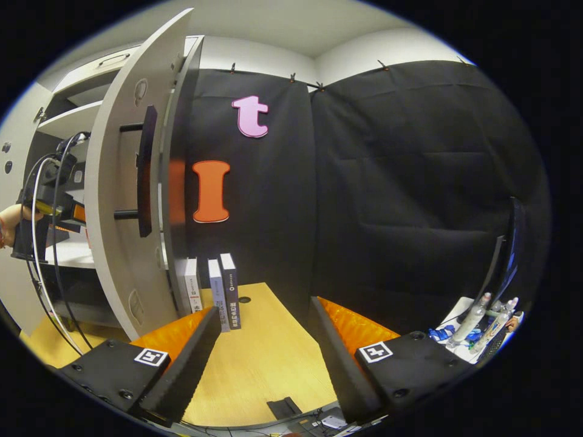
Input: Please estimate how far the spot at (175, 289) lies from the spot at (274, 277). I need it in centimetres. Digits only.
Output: 70.1
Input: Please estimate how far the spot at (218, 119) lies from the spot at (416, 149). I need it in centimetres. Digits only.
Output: 91.2
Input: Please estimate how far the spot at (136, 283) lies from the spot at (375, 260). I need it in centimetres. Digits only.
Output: 89.9
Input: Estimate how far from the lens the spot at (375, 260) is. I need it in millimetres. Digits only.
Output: 835
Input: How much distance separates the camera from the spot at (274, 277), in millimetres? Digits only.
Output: 1008
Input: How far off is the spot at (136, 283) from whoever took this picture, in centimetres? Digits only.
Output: 16.4
